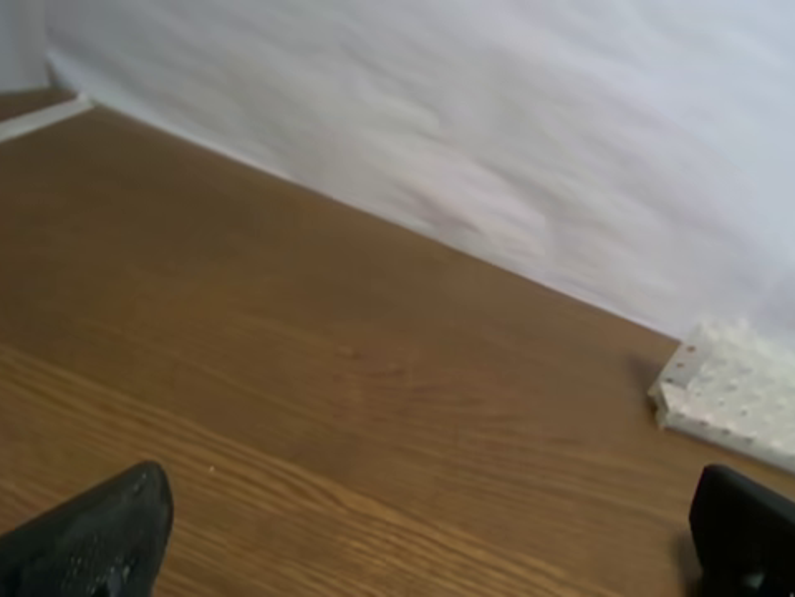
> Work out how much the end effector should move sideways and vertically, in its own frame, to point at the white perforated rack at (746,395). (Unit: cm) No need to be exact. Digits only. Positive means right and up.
(26, -19)
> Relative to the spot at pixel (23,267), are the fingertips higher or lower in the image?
lower
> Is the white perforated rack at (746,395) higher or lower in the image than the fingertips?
higher
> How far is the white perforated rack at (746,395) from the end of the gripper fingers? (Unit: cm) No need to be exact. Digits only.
44
